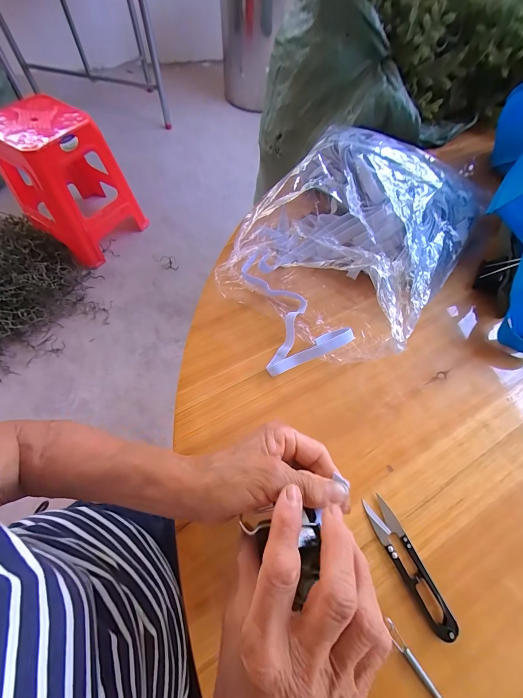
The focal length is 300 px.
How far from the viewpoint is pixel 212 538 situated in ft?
0.831

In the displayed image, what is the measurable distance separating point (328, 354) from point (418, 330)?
0.393ft

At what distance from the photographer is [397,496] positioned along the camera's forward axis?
273 mm

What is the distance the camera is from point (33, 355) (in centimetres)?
110.7

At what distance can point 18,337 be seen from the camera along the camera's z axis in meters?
1.139

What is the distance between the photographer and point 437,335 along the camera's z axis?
1.167ft

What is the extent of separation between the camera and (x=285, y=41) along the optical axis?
531 millimetres

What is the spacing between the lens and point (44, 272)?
47.70 inches

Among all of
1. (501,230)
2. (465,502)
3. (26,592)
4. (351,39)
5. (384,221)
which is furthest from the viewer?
(351,39)

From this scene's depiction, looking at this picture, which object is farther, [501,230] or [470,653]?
[501,230]

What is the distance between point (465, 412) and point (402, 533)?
0.465ft

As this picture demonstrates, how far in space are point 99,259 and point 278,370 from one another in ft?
4.523

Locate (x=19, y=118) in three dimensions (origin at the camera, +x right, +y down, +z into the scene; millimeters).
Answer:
(-928, -882, 1143)

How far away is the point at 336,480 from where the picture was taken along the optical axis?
208mm

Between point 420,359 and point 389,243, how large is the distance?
5.41 inches

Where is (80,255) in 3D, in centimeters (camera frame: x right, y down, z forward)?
(-82.6, -42.7, 136.5)

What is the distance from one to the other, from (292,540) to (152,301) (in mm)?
1237

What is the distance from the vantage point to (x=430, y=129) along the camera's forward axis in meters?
0.544

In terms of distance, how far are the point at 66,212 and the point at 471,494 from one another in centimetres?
154.1

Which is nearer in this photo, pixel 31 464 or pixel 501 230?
pixel 31 464

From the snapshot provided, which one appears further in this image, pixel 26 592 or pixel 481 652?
pixel 481 652

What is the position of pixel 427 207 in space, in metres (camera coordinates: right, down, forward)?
(0.192, -0.164, 0.346)

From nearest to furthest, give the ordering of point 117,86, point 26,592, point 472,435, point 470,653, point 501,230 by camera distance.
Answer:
1. point 26,592
2. point 470,653
3. point 472,435
4. point 501,230
5. point 117,86
